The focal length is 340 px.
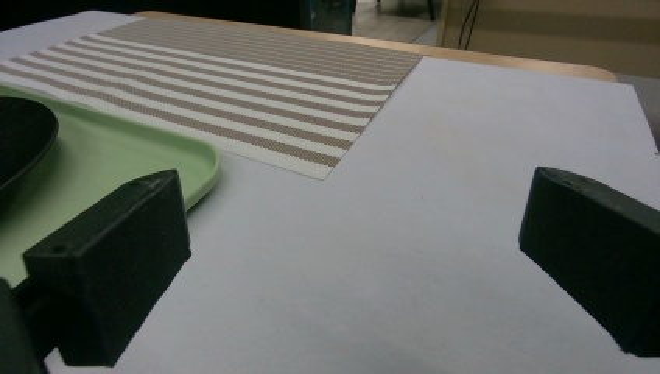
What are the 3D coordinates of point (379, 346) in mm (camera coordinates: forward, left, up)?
(137, -20, -64)

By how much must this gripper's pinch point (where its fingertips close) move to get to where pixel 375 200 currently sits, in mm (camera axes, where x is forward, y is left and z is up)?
(89, -19, 1)

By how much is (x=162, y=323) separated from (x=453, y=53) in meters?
0.43

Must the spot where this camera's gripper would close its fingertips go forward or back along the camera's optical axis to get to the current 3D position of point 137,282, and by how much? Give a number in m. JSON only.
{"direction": "back", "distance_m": 0.045}

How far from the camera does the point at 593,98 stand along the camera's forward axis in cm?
28.7

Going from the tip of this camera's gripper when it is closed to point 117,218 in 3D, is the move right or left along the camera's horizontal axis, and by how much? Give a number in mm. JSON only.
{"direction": "left", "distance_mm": 48}

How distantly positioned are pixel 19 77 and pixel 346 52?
1.181ft

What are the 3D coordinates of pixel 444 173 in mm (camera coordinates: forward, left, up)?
(218, -75, 9)

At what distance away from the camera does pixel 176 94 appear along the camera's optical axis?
1.046ft

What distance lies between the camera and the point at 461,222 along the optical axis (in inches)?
7.32

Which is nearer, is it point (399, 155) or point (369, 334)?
point (369, 334)

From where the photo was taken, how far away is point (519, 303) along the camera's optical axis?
14.9 centimetres

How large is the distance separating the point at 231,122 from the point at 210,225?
11.4 cm

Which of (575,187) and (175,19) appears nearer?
(575,187)

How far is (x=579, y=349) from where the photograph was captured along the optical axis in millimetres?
133

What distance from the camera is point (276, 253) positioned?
174 millimetres

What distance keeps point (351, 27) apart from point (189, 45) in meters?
1.83

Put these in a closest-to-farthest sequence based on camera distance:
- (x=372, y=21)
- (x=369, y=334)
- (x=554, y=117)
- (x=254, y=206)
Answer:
(x=369, y=334), (x=254, y=206), (x=554, y=117), (x=372, y=21)

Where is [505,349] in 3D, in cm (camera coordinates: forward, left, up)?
(13.4, -7.1, -6.5)

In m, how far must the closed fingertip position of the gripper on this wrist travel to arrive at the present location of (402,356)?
0.07

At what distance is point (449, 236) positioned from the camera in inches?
7.04

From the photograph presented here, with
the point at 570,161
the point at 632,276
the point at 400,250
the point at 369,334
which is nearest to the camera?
the point at 632,276

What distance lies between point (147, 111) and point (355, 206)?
215mm

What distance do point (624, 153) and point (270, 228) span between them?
0.24 meters

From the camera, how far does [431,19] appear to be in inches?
117.88

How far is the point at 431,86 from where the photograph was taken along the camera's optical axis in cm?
31.5

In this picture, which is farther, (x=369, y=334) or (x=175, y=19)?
(x=175, y=19)
